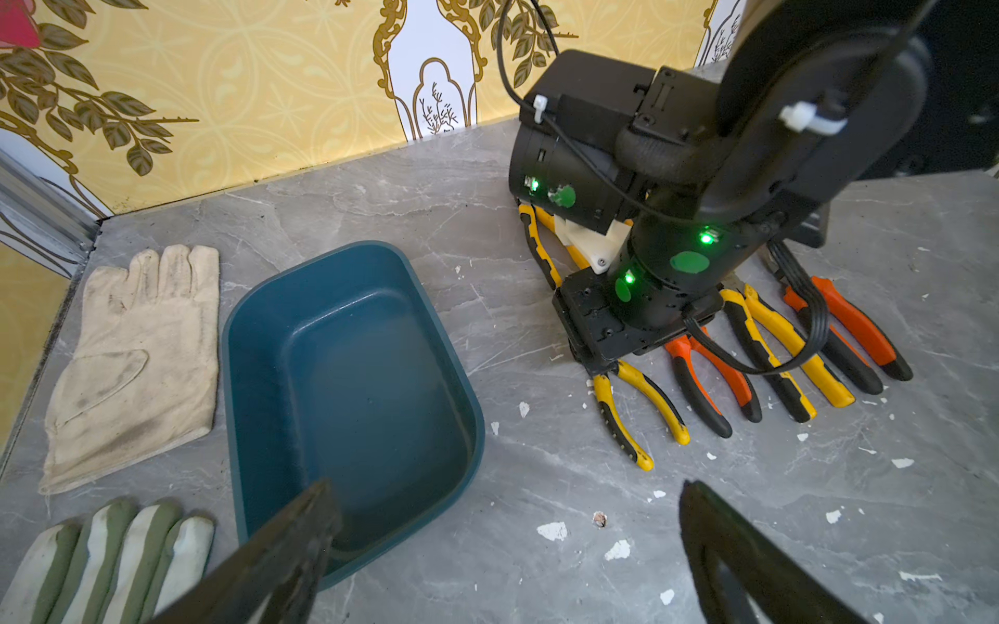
### How much distance separates the camera from the cream glove at <133, 395>? Tell me briefly.
Roughly 33.4 cm.

### How far to the side of the end effector does the cream glove at <133, 395> lie? Tell me briefly.
Something like 35.5 cm left.

### Compared with the jaws, is the yellow-handled pliers at <622, 436> on the left or the right? Tell me briefly.
Right, that's it.

### Measured only along the gripper's pointing direction, how far away from the fingertips is the yellow-handled pliers at <622, 436>? Tell me briefly.
Approximately 14.8 cm.

